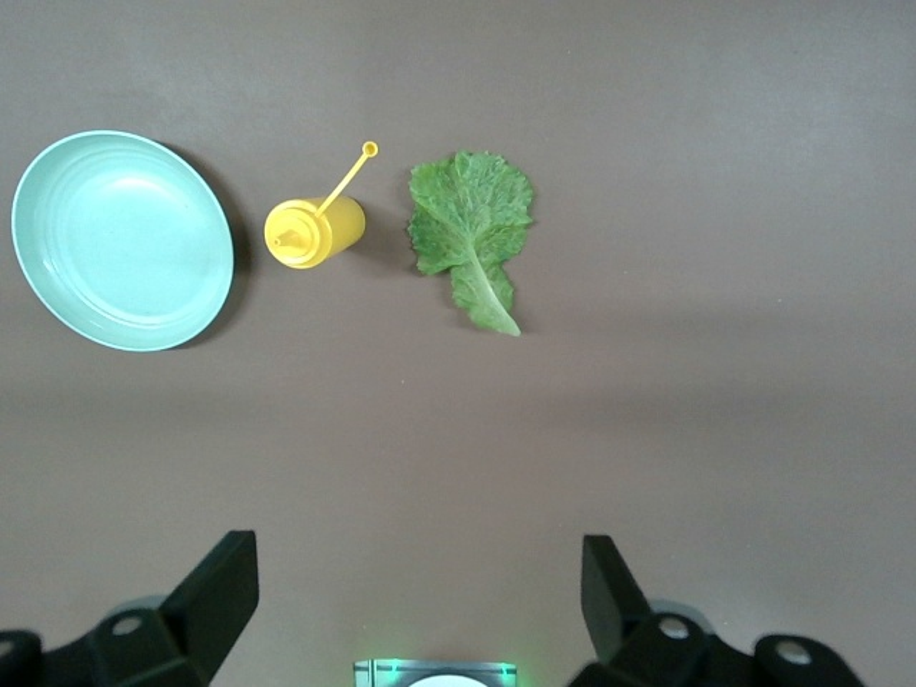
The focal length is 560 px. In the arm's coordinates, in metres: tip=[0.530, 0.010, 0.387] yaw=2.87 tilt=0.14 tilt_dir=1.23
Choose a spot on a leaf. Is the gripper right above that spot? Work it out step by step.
Leaf: pixel (468, 222)
Spot straight below the gripper: (449, 305)
Gap right in the picture ≈ 0.019 m
Gap up in the picture ≈ 0.080 m
Picture right, in the arm's axes = (cos(yaw), sin(yaw)) = (cos(2.87), sin(2.87)) = (-0.963, 0.268)
Picture up, in the arm's axes = (-sin(yaw), cos(yaw)) = (-0.268, -0.963)
Move = gap right × picture right + gap up × picture up = 0.019 × (-0.963, 0.268) + 0.080 × (-0.268, -0.963) = (-0.040, -0.072) m
New position = tip + move = (0.530, 0.010) + (-0.040, -0.072) = (0.490, -0.062) m
Distance to move = √((-0.040)² + (-0.072)²) = 0.082 m
Lined up (within 0.02 m)? 0.082 ≥ 0.02, so no
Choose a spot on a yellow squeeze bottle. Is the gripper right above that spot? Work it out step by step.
Yellow squeeze bottle: pixel (307, 229)
Spot straight below the gripper: (449, 305)
Gap right in the picture ≈ -0.092 m
Gap up in the picture ≈ 0.081 m
Picture right, in the arm's axes = (cos(yaw), sin(yaw)) = (cos(2.87), sin(2.87)) = (-0.963, 0.268)
Picture up, in the arm's axes = (-sin(yaw), cos(yaw)) = (-0.268, -0.963)
Move = gap right × picture right + gap up × picture up = -0.092 × (-0.963, 0.268) + 0.081 × (-0.268, -0.963) = (0.067, -0.103) m
New position = tip + move = (0.530, 0.010) + (0.067, -0.103) = (0.597, -0.093) m
Distance to move = √(0.067² + (-0.103)²) = 0.123 m
Lined up (within 0.02 m)? 0.123 ≥ 0.02, so no
